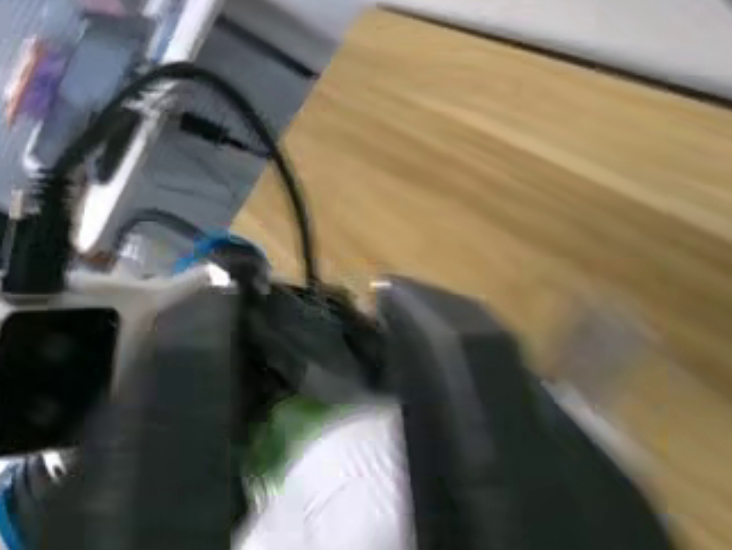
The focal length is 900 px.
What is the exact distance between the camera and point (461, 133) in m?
0.559

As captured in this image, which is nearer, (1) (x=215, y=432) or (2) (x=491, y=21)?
(1) (x=215, y=432)

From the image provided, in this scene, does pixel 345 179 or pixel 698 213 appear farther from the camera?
pixel 345 179

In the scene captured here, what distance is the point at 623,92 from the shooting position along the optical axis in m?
0.478

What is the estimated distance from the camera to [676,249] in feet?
1.392

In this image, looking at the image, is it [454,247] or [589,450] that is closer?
[589,450]

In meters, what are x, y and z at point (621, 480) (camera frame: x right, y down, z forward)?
(0.020, 0.016, 0.075)

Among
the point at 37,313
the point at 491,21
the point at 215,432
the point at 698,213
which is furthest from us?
the point at 491,21

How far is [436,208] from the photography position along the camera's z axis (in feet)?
1.815

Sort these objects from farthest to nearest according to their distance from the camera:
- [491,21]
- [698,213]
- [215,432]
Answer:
[491,21] → [698,213] → [215,432]

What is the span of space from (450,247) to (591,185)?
3.73 inches

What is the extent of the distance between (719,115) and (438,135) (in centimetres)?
18.4

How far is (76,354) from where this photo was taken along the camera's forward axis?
230mm

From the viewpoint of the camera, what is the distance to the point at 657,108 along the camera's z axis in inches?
18.07

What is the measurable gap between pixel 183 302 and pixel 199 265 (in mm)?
172

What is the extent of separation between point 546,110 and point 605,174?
65 millimetres

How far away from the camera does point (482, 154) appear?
0.540 meters

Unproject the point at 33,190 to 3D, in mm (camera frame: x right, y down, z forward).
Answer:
(-88, -22, 225)

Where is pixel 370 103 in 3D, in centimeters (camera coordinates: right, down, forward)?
(0.3, -12.3, 64.6)

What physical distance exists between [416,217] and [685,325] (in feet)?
0.643

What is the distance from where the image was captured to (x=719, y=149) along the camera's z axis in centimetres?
42.6

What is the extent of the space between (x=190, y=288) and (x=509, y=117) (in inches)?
12.84

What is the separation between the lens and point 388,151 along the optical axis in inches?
23.91
